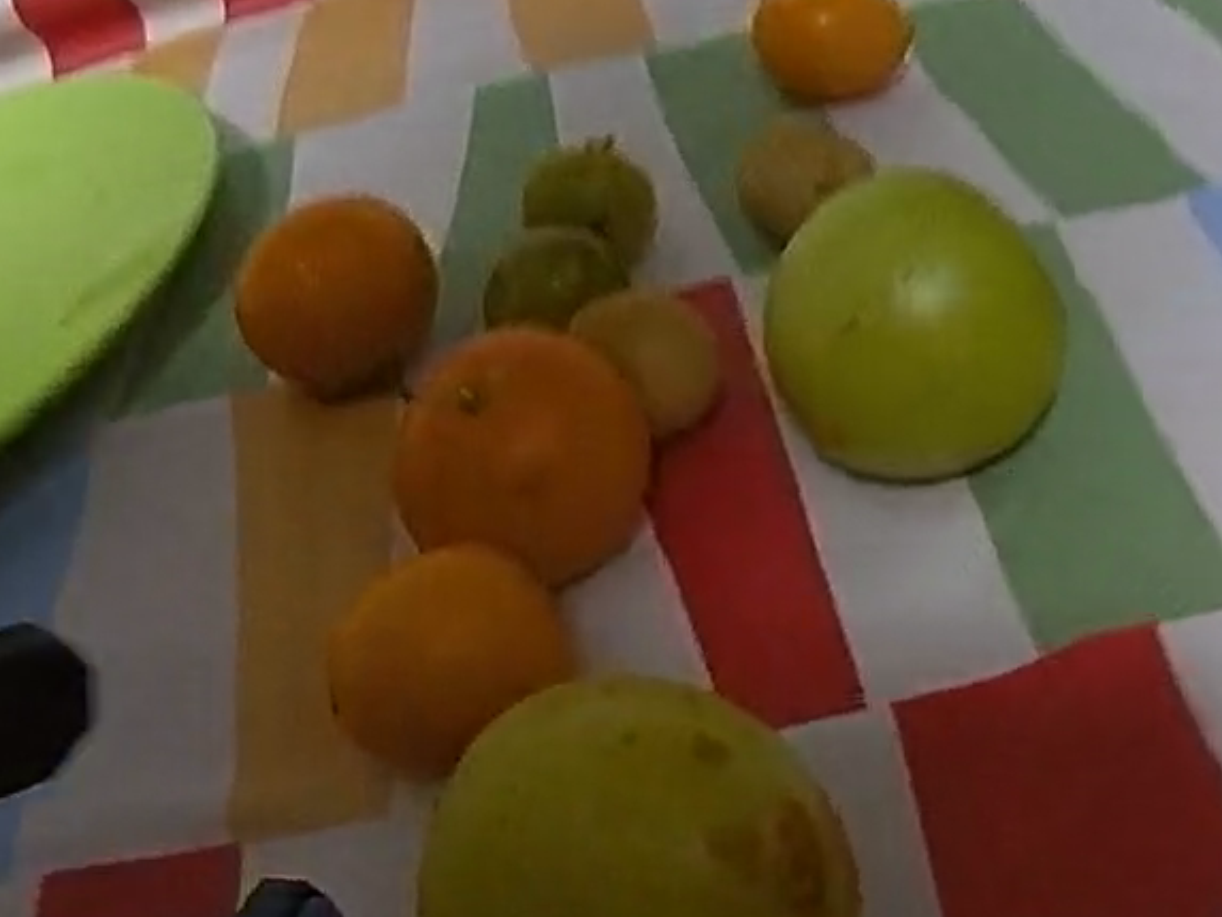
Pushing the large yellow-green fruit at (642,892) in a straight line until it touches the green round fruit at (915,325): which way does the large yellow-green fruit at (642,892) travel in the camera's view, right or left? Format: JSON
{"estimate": "right"}
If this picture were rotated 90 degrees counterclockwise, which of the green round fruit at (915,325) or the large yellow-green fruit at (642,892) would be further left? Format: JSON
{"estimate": "the green round fruit"}
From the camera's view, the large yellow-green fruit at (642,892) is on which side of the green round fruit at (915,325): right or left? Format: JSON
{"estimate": "left"}
